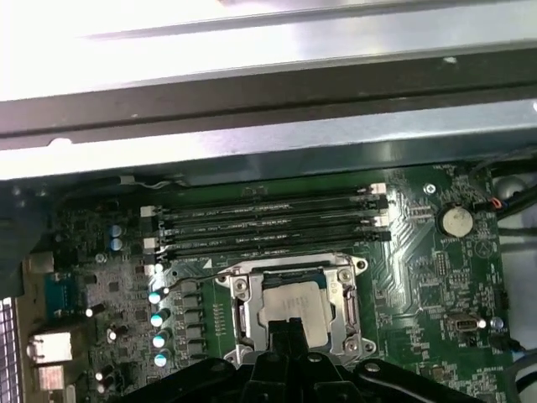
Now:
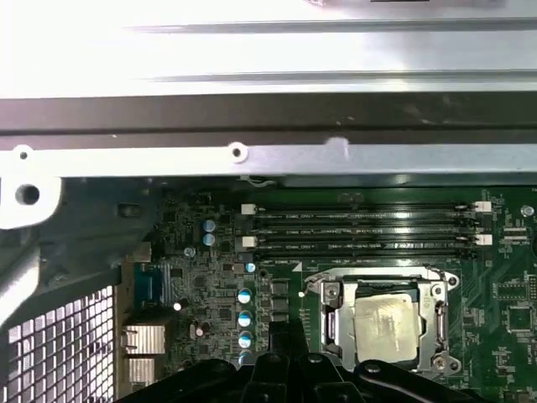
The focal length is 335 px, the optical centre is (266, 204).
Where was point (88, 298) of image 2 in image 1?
out of view
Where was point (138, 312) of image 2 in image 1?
[52, 321]
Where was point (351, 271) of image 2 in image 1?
[259, 263]
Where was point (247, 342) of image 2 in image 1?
[161, 341]
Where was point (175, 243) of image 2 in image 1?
[88, 251]
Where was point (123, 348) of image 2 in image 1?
[31, 358]
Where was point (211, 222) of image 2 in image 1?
[117, 227]
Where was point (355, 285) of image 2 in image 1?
[261, 276]
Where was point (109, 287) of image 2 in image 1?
[7, 299]
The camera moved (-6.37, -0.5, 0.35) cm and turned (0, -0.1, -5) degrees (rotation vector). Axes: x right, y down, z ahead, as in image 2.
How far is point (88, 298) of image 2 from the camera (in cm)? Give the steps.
Match in image 1: out of view, so can't triangulate
Depth: about 16.2 cm
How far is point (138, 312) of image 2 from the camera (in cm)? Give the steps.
Match in image 1: (52, 321)
Lens distortion: small
With the camera's turn undone = (52, 321) rotated by (0, 0.1, 5) degrees = (43, 302)
Disparity in x = 43 - 138 = -95 px
Pixels from centre = 43 - 266 = -223 px
Depth = (focal length * move right - pixels from centre * move ahead) / disparity = (335 * (-6.37) - (-223) * 0.35) / (-95) = (-2133.95 - (-78.05)) / (-95) = -2055.9 / (-95) = 21.6 cm
